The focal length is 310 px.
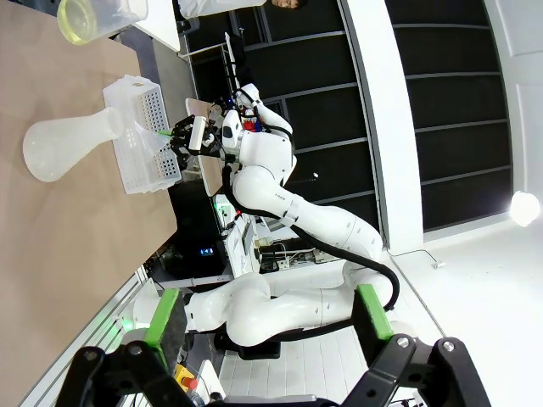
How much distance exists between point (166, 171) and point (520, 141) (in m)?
5.298

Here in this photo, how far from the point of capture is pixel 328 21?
14.033 feet

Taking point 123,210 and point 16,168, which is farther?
point 123,210

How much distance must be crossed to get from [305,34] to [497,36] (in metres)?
3.312

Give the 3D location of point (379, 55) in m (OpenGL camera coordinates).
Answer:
(1.633, 2.291, -3.985)

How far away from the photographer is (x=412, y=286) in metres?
3.668

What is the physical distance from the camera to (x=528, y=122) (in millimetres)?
3383

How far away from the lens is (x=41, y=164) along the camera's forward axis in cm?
37.2

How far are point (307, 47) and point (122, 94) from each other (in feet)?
15.059

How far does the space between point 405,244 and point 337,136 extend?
2.119 metres

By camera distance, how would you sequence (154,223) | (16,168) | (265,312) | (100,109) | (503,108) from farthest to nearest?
(503,108)
(154,223)
(265,312)
(100,109)
(16,168)

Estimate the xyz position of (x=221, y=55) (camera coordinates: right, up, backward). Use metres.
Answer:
(-0.764, 2.425, -4.395)

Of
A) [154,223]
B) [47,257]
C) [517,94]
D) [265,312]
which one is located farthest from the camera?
[517,94]

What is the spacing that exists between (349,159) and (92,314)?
15.766 ft

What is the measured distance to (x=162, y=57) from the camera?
3.366 m

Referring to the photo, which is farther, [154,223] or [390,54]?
[390,54]

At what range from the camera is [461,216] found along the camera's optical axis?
15.148ft

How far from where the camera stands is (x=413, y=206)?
4543mm

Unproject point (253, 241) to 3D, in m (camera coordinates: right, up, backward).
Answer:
(-0.145, -0.276, -2.615)

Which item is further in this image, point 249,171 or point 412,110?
point 412,110

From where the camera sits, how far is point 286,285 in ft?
14.591

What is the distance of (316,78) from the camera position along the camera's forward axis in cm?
457.9

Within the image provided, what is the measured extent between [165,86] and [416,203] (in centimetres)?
402.8
